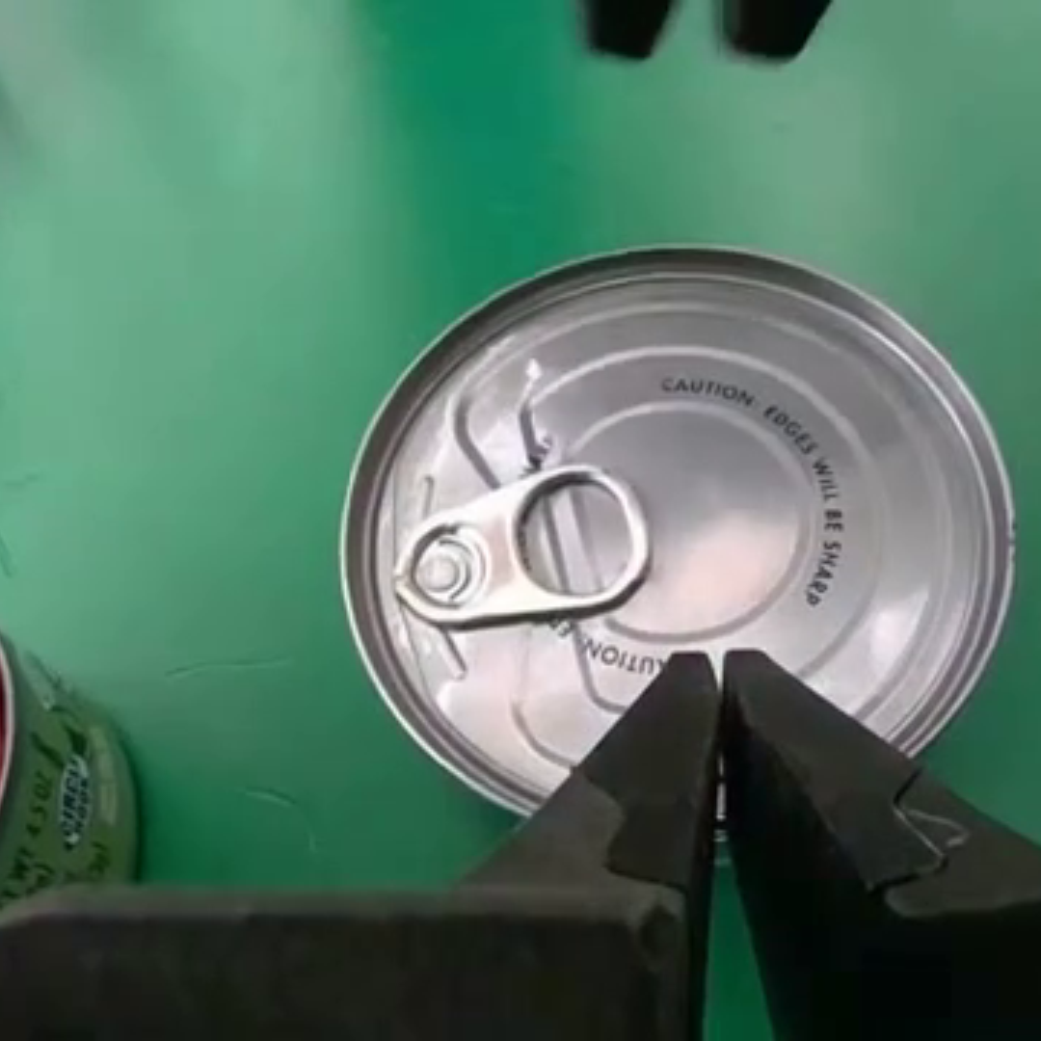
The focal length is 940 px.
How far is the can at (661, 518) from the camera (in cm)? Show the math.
Real size ≈ 8.4 cm
Opposite edges: (343, 566), (1001, 467)
Size in the image = √((1001 - 343)² + (566 - 467)²) = 665 px
Distance from the camera = focal length · real size / size in the image = 940 · 8.4 / 665 = 11.9 cm
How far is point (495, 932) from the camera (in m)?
0.04
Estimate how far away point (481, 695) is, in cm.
11.2
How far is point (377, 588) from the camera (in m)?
0.12
